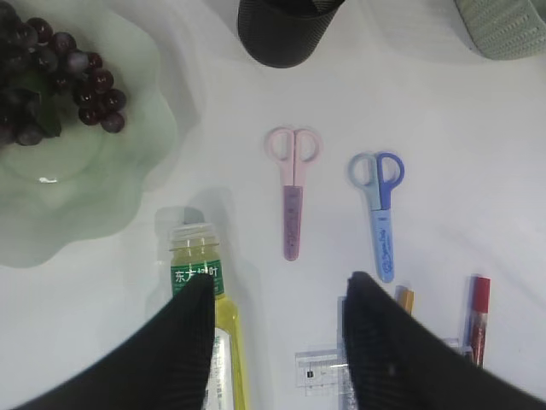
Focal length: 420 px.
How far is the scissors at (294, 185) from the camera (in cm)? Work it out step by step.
Physical span: about 12.0 cm
Endpoints: (294, 131), (294, 260)
Span in the image = 260 - 131 = 129 px
Depth = focal length * physical span / span in the image = 420 * 12.0 / 129 = 39.1 cm
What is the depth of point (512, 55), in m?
0.411
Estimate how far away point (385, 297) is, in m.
0.102
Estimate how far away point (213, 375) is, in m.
0.309
